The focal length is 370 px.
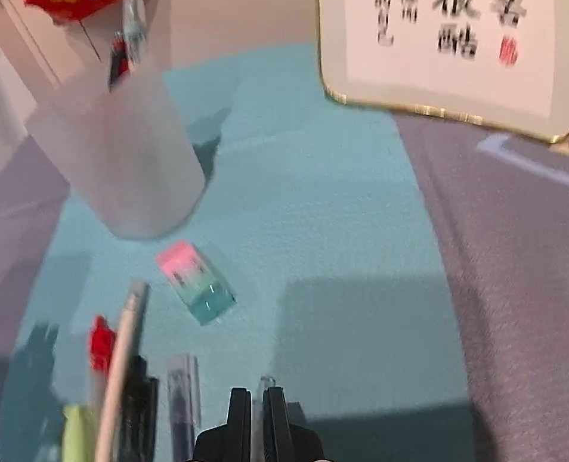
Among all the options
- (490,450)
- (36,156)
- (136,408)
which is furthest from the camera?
(36,156)

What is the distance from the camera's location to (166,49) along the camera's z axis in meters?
0.559

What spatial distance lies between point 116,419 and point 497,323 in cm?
17.3

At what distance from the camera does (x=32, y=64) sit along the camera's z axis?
20.80 inches

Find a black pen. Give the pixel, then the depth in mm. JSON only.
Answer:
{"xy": [137, 421], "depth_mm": 134}

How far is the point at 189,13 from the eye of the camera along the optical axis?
0.508 metres

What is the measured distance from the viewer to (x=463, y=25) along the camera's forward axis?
0.202 metres

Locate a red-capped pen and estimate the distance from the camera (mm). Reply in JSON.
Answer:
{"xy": [100, 342], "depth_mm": 160}

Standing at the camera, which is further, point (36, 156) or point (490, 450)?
point (36, 156)

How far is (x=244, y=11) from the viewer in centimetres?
50.9

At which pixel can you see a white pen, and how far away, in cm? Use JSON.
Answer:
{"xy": [117, 371], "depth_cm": 14.5}

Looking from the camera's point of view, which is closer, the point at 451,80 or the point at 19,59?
the point at 451,80

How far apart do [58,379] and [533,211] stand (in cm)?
28.0

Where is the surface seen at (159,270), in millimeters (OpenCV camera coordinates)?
(-69, 20, 194)

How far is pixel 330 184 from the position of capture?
211 millimetres

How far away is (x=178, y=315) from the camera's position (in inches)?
6.78

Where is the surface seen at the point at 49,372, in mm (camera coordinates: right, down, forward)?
(-131, 73, 162)

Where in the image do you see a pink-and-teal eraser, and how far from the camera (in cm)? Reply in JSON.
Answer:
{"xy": [196, 283], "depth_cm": 16.9}

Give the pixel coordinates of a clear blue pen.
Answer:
[182,401]

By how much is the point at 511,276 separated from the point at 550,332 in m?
0.034

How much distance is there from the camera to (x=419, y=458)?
4.37 inches

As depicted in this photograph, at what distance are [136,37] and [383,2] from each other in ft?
0.539

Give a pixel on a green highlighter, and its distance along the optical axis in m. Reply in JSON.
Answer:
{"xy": [78, 443], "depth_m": 0.125}
